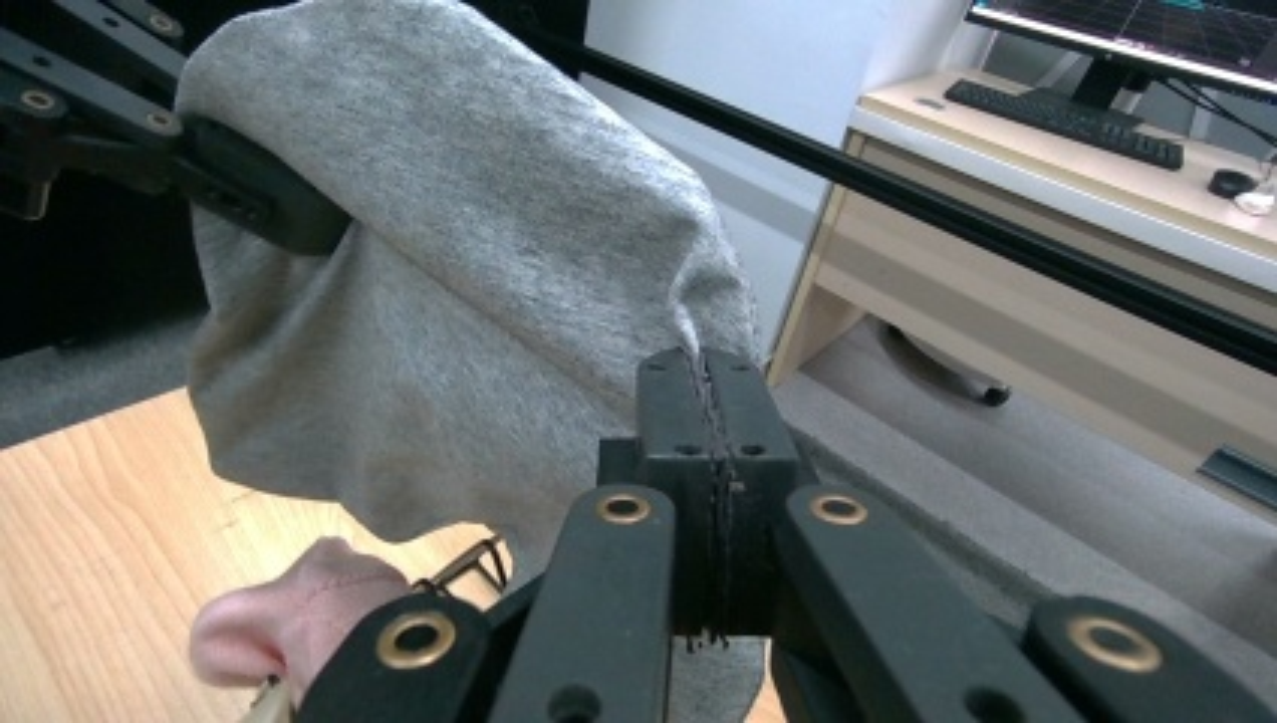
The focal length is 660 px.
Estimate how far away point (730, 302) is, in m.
0.138
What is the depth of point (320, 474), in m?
0.236
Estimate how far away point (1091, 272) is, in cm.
82.0
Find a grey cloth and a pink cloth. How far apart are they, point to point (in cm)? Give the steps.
Grey cloth: pixel (414, 366), depth ≈ 18.5 cm
Pink cloth: pixel (272, 628), depth ≈ 24.2 cm
Gap across the image ≈ 12.2 cm
Depth gap = 24.2 − 18.5 = 5.7 cm
Distance = √(gap across the image² + depth gap²) = √(12.2² + 5.7²) = 13.5 cm
